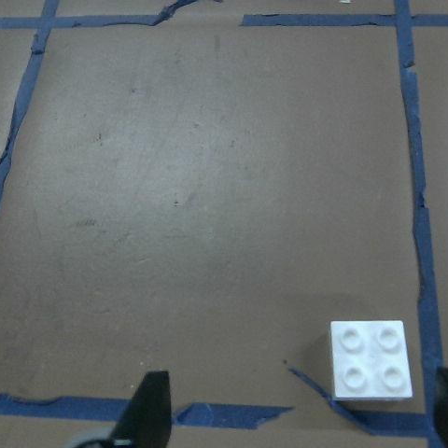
- Is the breadth of the small white studded plastic brick smaller than 70 millimeters? Return a boolean.
- true
- the depth at the small white studded plastic brick?
- About 183 millimeters from the camera.
